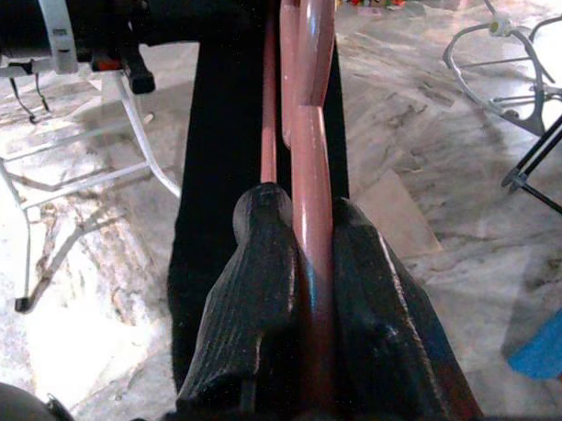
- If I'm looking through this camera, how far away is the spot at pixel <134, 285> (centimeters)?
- 91.6cm, roughly.
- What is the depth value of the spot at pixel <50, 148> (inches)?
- It's about 48.5in away.
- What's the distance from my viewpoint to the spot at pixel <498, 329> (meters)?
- That's 0.867m.
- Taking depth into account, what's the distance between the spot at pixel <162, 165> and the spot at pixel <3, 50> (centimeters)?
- Looks like 105.0cm.
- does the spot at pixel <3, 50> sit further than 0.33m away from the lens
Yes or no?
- No
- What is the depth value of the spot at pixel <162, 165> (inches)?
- The camera is 46.6in from the spot at pixel <162, 165>.
